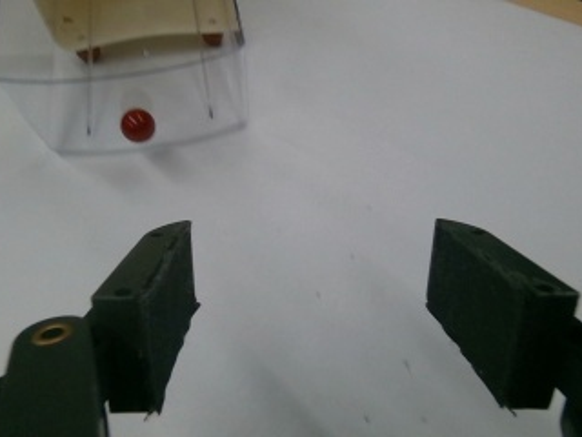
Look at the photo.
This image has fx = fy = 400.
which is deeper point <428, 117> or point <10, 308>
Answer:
point <428, 117>
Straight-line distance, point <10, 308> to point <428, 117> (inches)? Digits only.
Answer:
9.9
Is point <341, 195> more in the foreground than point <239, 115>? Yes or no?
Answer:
yes
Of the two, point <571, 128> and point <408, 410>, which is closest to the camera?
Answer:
point <408, 410>
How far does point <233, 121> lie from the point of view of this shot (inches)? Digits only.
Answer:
9.8
